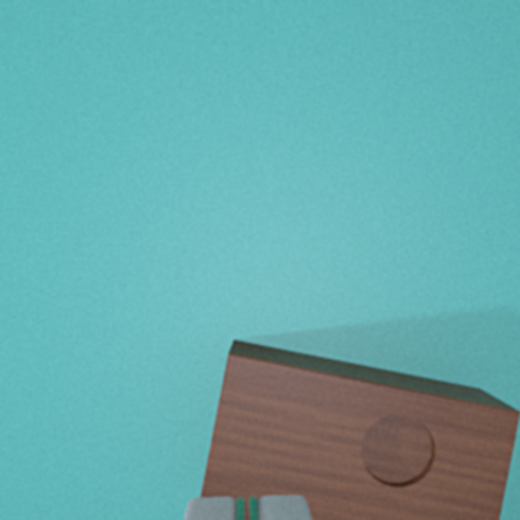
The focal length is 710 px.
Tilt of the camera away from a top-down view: 0 degrees
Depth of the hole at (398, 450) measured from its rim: 0.4 cm
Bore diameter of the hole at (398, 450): 1.8 cm
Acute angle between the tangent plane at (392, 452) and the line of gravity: 90 degrees
